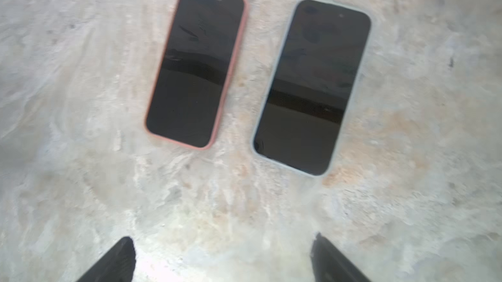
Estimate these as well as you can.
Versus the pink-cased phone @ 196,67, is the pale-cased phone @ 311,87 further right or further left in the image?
Right
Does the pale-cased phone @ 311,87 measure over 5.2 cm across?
Yes
